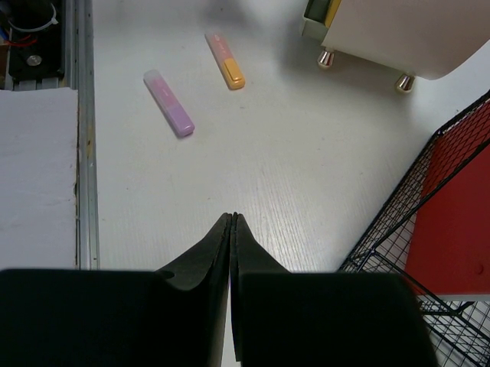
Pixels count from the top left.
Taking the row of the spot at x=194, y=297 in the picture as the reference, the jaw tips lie above it.
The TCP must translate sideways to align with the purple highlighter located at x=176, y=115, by 87 millimeters to the left.
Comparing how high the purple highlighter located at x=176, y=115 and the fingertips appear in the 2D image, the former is higher.
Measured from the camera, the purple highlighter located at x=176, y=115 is 400 millimeters away.
